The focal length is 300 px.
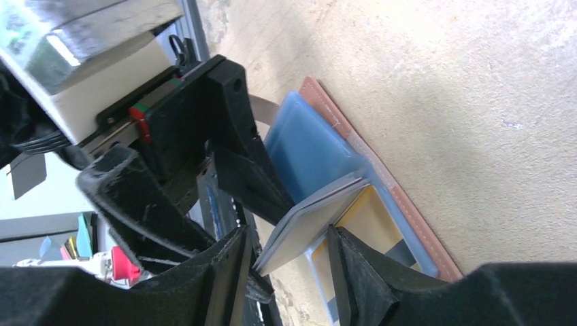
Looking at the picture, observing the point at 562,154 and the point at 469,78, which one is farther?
the point at 469,78

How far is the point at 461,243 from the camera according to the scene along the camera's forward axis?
0.132 metres

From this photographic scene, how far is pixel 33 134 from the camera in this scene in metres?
0.156

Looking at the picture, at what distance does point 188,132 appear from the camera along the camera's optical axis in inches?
6.39

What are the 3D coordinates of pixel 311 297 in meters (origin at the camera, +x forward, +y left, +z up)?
(0.231, -0.014, -0.103)

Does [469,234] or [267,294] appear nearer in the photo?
[469,234]

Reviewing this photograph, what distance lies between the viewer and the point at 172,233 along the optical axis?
138mm

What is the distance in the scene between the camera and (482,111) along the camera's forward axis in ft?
0.402

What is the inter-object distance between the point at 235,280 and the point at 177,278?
0.032 meters

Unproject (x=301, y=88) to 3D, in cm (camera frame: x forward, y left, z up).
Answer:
(22.6, -0.6, 5.9)

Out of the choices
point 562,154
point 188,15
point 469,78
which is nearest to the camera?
point 562,154

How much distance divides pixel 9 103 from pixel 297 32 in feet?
0.600

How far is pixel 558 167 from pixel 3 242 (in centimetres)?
320.0

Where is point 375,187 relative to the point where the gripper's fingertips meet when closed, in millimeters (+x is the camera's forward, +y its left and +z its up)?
(25, -49, 24)

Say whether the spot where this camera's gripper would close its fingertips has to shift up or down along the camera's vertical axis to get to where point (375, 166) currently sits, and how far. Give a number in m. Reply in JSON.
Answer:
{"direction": "up", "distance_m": 0.036}

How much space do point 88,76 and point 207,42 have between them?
32.8 cm

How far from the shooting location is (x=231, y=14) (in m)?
0.333

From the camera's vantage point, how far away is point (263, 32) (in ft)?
0.899

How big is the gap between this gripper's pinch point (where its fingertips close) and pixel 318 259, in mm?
83

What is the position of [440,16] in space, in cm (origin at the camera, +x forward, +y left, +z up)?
(13.5, -6.8, 6.9)

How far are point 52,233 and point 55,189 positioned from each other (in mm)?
377

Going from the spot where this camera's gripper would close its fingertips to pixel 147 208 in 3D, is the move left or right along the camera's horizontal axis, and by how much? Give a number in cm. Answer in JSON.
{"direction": "left", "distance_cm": 6.1}

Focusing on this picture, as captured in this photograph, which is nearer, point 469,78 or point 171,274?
point 171,274

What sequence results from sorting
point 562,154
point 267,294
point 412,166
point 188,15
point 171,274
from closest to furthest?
point 171,274 → point 562,154 → point 412,166 → point 267,294 → point 188,15

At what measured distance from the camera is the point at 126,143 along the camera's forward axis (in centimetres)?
13.4

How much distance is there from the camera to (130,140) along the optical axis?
0.442ft

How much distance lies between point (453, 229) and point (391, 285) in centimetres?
8.5
